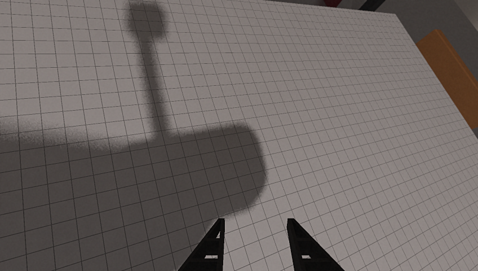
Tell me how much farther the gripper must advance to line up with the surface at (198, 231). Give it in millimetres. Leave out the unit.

44

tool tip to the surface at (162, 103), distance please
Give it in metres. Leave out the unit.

0.157

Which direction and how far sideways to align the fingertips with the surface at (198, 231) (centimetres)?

left: 4.4

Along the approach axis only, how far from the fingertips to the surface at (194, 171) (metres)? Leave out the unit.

0.083

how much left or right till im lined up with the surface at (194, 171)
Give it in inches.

left: 2.0

